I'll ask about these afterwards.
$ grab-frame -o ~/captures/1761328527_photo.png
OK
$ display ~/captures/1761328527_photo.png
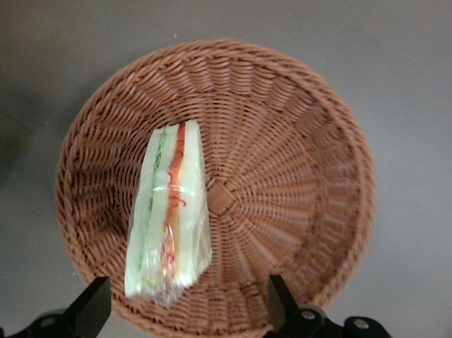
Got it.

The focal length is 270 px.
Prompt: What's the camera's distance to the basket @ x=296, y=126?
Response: 28.2 centimetres

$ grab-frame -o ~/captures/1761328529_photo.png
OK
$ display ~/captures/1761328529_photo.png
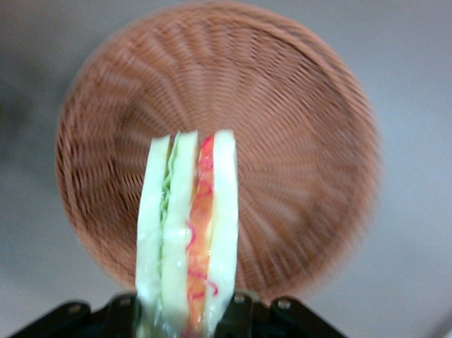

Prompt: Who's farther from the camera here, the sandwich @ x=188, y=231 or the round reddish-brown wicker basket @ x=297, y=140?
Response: The round reddish-brown wicker basket

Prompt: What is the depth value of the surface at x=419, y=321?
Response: 34.4 centimetres

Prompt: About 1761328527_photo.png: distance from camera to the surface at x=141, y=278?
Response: 18.4 centimetres

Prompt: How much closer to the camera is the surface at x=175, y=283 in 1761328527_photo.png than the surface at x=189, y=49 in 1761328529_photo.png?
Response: 7.0 centimetres

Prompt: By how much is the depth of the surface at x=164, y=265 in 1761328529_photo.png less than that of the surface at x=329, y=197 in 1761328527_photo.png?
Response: 17.3 centimetres

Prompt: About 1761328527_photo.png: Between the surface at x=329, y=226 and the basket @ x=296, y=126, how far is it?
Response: 10.9 centimetres

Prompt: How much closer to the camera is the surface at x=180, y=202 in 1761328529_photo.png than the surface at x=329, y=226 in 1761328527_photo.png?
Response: 16.5 centimetres

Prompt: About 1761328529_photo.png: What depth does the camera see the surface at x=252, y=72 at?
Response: 26.7 centimetres

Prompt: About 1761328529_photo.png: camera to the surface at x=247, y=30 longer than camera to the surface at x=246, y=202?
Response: No

